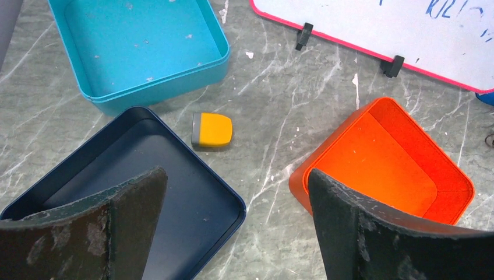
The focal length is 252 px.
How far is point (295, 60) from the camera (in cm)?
39.8
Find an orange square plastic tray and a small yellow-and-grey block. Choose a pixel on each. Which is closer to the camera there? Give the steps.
Orange square plastic tray: at (407, 158), depth ≈ 39.1 cm
Small yellow-and-grey block: at (212, 129), depth ≈ 32.8 cm
Comparison: 32.8 < 39.1
Closer: small yellow-and-grey block
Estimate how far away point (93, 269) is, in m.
0.078
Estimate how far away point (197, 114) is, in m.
0.330
